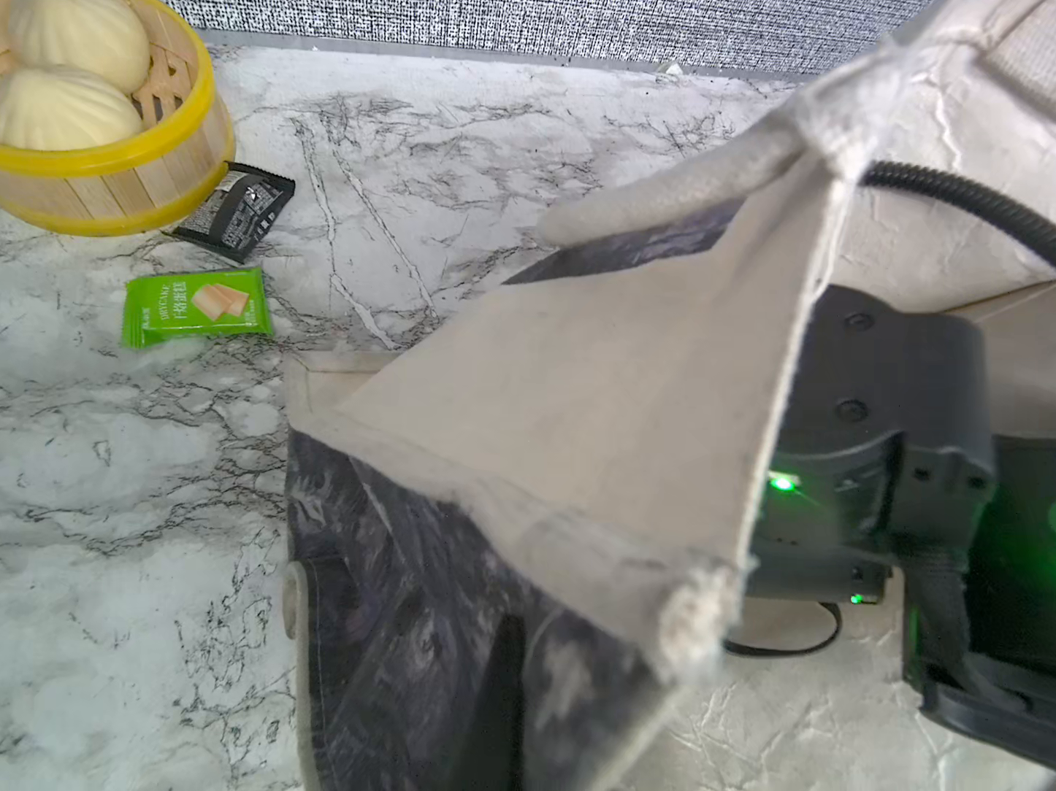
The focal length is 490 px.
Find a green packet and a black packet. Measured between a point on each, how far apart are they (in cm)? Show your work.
Green packet: pixel (205, 303), depth ≈ 31.7 cm
Black packet: pixel (239, 209), depth ≈ 34.4 cm
Gap in the image plane ≈ 6.5 cm
Depth gap = 34.4 - 31.7 = 2.7 cm
Distance = sqrt(gap in the image plane^2 + depth gap^2) = sqrt(6.5^2 + 2.7^2) = 7.0 cm
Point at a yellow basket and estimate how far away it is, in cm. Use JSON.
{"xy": [123, 187], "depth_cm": 31.0}
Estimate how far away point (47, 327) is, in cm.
30.2
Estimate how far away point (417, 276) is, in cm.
38.1
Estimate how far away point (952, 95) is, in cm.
14.1
